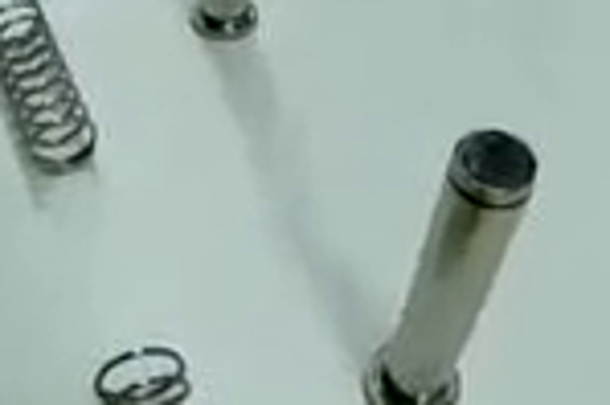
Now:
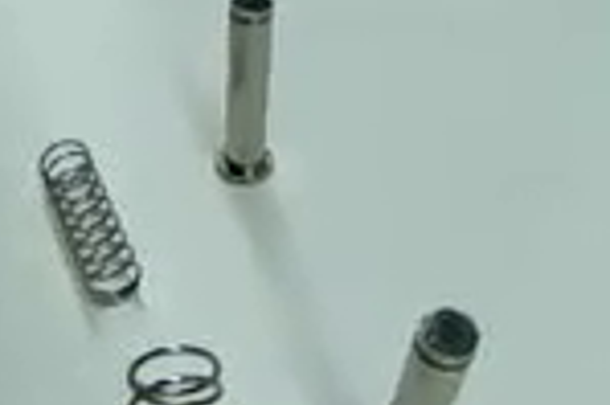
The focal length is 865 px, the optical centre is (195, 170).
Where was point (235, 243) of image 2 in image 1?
[213, 107]
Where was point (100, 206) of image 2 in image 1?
[49, 63]
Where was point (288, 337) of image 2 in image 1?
[278, 211]
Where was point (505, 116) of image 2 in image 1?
out of view
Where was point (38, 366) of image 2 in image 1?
out of view
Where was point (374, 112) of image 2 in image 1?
out of view
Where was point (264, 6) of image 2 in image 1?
out of view
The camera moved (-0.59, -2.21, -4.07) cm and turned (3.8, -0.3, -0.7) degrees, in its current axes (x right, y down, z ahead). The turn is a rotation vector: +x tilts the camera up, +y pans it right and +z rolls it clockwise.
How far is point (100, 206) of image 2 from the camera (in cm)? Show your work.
In image 1: (49, 63)
Lens distortion: small
With the camera's turn undone = (49, 63) rotated by (-3.8, 0.3, 0.7) degrees = (55, 119)
Shift in y = 119 - 206 = -87 px
Pixels from centre = 119 - 170 = -51 px
Depth = (focal length * move down - pixels from centre * move ahead) / shift = (865 * (-2.21) - (-51) * (-4.07)) / (-87) = (-1911.65 - 207.57) / (-87) = -2119.22 / (-87) = 24.4 cm
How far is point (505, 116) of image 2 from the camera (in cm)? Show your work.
In image 1: out of view, so can't triangulate
Estimated depth: about 27.7 cm
